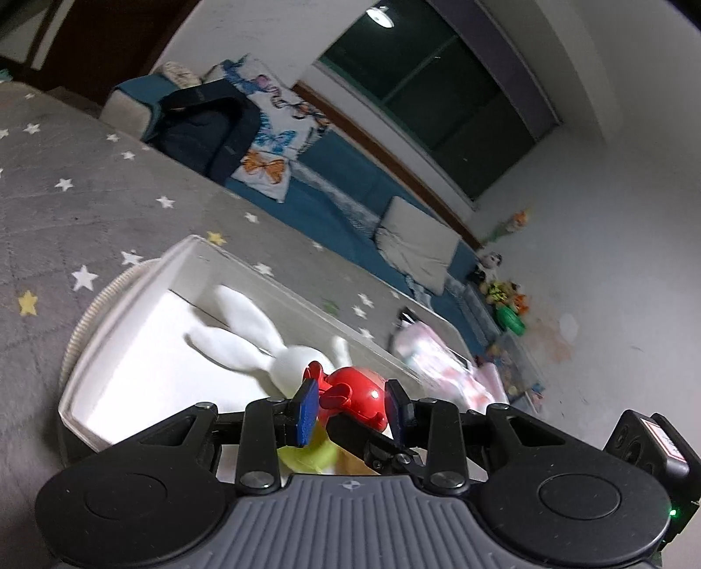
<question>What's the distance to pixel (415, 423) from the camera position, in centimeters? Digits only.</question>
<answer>11.1</answer>
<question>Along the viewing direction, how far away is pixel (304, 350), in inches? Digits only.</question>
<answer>11.2</answer>
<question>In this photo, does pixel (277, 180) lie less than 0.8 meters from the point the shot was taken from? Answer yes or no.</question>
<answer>No.</answer>
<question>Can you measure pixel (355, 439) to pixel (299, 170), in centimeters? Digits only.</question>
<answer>176.2</answer>
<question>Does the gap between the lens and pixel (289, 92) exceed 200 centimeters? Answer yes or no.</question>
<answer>No.</answer>
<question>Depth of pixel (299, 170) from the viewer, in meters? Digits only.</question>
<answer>1.684</answer>
